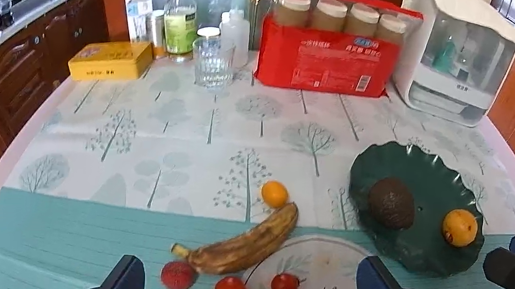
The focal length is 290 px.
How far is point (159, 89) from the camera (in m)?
0.537
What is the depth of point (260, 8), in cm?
62.3
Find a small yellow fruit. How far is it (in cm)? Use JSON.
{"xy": [459, 224], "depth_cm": 31.3}
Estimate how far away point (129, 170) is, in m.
0.393
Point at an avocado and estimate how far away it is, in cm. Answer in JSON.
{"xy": [391, 200], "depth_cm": 32.5}
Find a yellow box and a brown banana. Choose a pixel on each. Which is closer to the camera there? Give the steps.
Yellow box: pixel (101, 60), depth ≈ 52.6 cm
Brown banana: pixel (242, 252), depth ≈ 29.3 cm
Comparison: 29.3 < 52.6
Closer to the camera: brown banana
